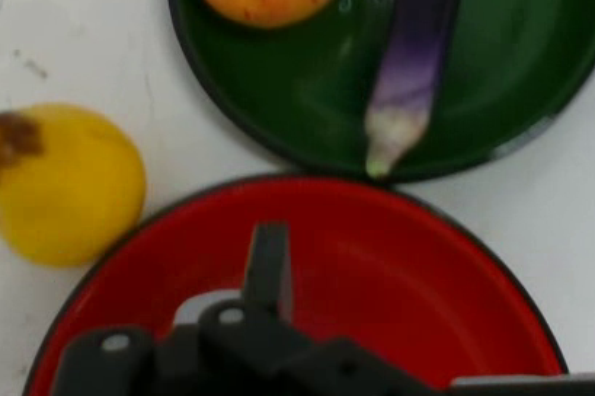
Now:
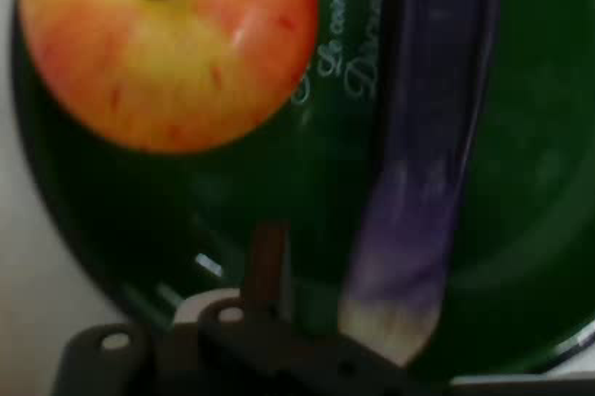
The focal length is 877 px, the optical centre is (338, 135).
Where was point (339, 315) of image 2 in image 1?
[363, 118]
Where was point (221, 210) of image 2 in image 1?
[291, 75]
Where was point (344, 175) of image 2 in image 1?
[371, 53]
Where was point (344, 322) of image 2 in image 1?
[365, 121]
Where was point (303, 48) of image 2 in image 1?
out of view
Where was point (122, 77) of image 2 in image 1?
out of view
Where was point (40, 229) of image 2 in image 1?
[175, 87]
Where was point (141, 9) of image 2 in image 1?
out of view
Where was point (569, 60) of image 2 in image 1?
out of view
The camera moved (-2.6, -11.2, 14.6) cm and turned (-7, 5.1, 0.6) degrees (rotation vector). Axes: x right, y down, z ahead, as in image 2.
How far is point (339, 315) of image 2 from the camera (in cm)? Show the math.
Match in image 1: (363, 118)
Lens distortion: small
Corrected for the turn = (363, 118) rotated by (7, -5.1, -0.6) degrees = (284, 10)
Shift in y = 10 - 315 = -305 px
Pixels from centre = 10 - 135 = -125 px
Depth = (focal length * move down - pixels from centre * move ahead) / shift = (877 * (-11.2) - (-125) * 14.6) / (-305) = (-9822.4 - (-1825)) / (-305) = -7997.4 / (-305) = 26.2 cm
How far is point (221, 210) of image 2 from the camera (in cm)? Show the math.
Match in image 1: (291, 75)
Lens distortion: small
Corrected for the turn = (291, 75) rotated by (7, -5.1, -0.6) degrees = (209, -34)
Shift in y = -34 - 210 = -244 px
Pixels from centre = -34 - 135 = -169 px
Depth = (focal length * move down - pixels from centre * move ahead) / shift = (877 * (-11.2) - (-169) * 14.6) / (-244) = (-9822.4 - (-2467.4)) / (-244) = -7355 / (-244) = 30.1 cm
